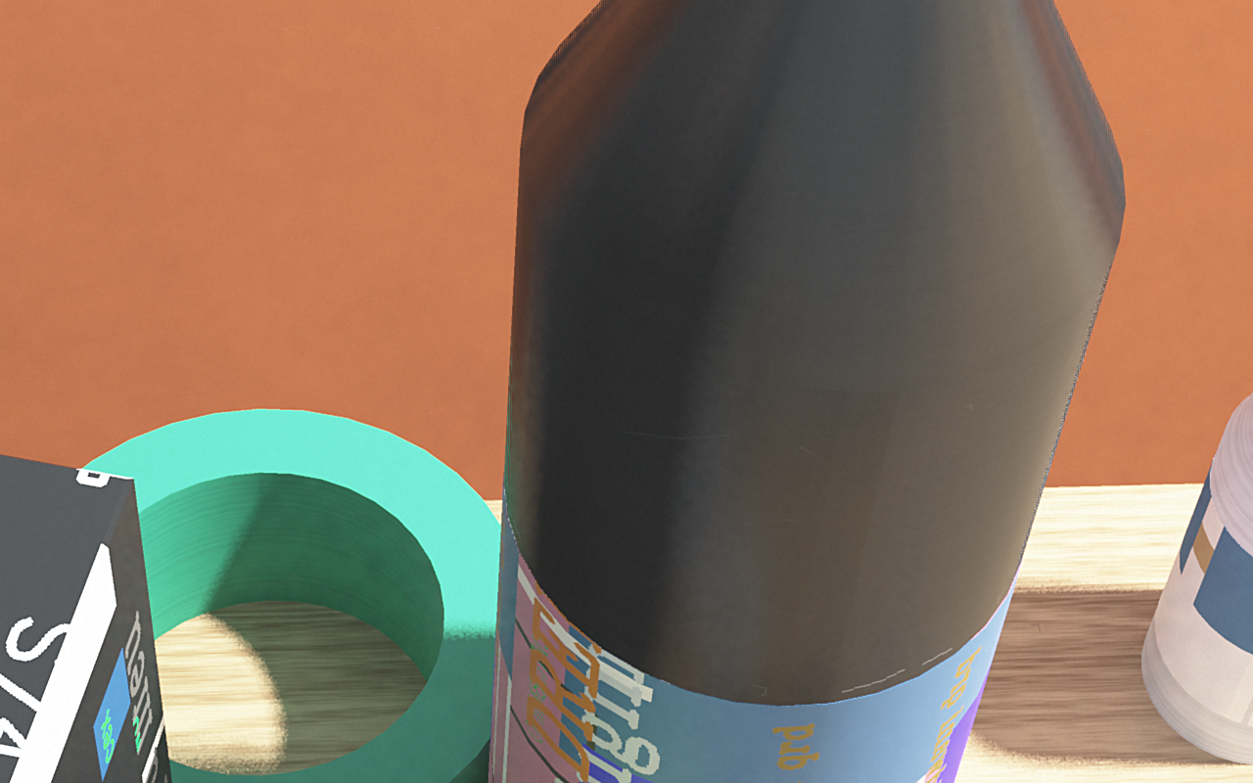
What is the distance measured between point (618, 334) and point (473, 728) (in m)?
0.188

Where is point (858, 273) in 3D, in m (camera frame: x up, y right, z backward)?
(0.016, 0.031, -0.350)

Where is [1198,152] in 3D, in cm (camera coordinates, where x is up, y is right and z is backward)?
(8.8, 21.0, -97.2)

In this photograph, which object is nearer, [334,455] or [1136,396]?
[334,455]

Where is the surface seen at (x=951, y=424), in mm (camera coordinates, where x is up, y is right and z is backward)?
(-5, 45, -368)

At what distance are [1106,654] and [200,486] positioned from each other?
212mm

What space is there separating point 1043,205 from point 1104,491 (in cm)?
29.8

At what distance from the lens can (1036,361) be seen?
0.368 metres

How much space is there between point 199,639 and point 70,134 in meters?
0.363

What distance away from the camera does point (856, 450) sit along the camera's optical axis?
1.204 feet

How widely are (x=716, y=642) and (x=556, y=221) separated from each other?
0.075 meters

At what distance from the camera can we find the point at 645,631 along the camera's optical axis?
1.345ft

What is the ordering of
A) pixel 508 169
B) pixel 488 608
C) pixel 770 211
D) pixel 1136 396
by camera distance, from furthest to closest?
pixel 1136 396 > pixel 508 169 > pixel 488 608 > pixel 770 211

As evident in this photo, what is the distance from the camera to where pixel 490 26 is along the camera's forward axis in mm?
897

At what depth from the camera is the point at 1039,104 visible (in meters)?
0.355

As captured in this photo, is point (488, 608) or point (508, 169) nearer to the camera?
point (488, 608)

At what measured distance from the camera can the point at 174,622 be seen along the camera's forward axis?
60.2 centimetres

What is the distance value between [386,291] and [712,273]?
0.650 metres

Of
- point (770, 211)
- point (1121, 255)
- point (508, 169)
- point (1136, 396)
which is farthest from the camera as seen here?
point (1136, 396)

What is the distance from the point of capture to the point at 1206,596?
22.46 inches

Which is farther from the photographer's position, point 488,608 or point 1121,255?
point 1121,255

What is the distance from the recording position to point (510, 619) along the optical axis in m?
0.451

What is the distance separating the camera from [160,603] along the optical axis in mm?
593
